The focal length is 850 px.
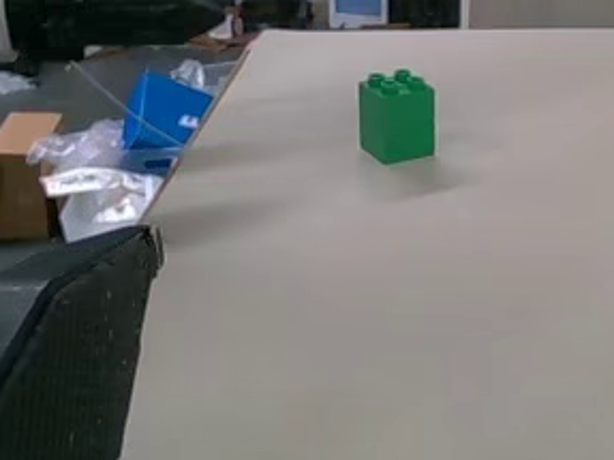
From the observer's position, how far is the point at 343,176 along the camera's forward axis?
1.554ft

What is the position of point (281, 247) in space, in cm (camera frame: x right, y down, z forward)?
(-1.1, 0.8, 40.6)

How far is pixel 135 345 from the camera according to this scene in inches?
4.03

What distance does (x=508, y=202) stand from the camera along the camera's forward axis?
1.426ft

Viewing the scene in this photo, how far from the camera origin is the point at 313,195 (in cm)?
45.3

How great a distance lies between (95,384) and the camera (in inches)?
3.37

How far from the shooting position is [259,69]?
667mm

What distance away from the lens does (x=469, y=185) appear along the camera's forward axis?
1.495 ft

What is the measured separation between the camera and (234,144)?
531 millimetres

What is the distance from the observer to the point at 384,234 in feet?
1.348
